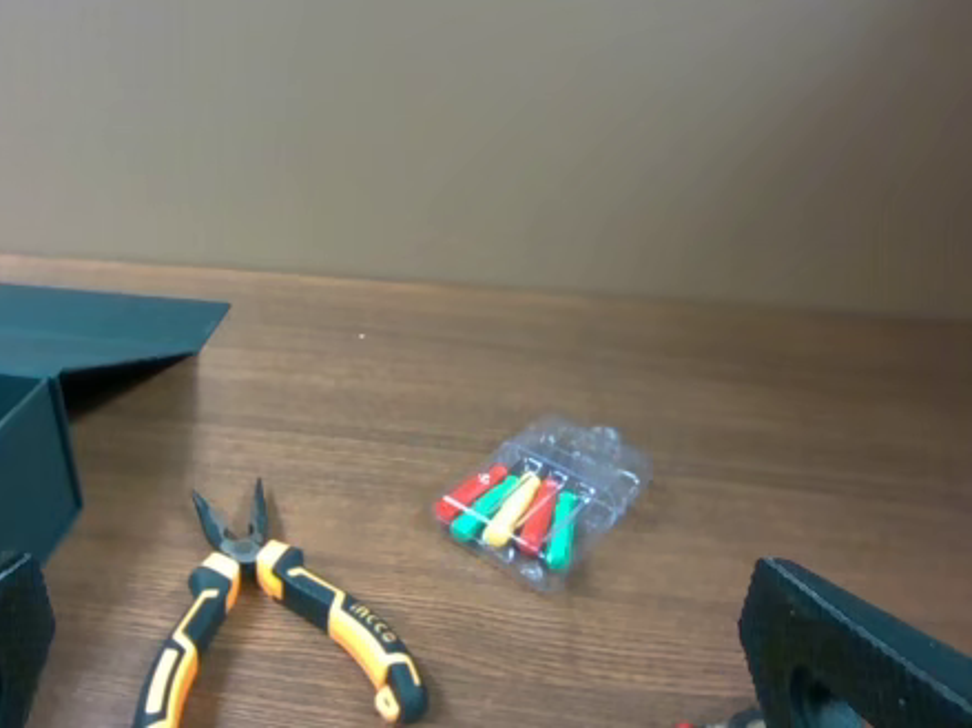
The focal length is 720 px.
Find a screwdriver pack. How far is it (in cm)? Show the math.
Pixel: (530, 510)
Opposite edges: (496, 452), (597, 538)
Size in the image = √((597 − 496)² + (538 − 452)²) = 133 px
Actual size ≈ 7.1 cm
Depth = focal length × actual size ÷ size in the image = 720 × 7.1 ÷ 133 = 38.4 cm
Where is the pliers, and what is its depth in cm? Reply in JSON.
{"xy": [251, 558], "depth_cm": 31.9}
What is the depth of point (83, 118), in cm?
59.1
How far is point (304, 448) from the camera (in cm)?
41.9
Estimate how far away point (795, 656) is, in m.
0.08
